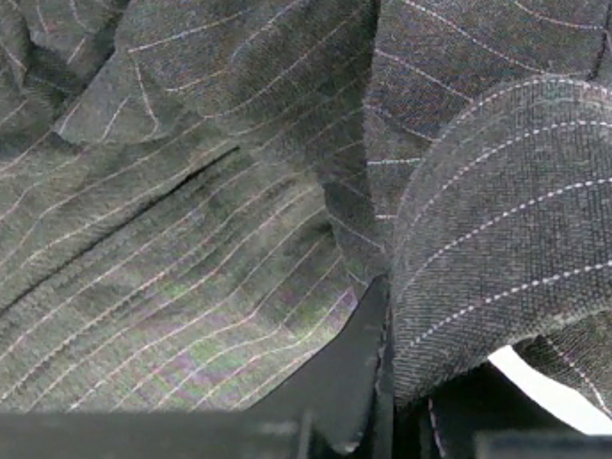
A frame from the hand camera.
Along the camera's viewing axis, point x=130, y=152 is 10.2 in out.
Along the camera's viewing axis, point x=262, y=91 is 8.0 in out.
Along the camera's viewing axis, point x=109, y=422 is 1.5 in out.
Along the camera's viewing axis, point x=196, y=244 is 11.3 in out.
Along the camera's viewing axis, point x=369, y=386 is 3.5 in out.
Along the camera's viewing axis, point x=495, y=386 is 3.4 in out.
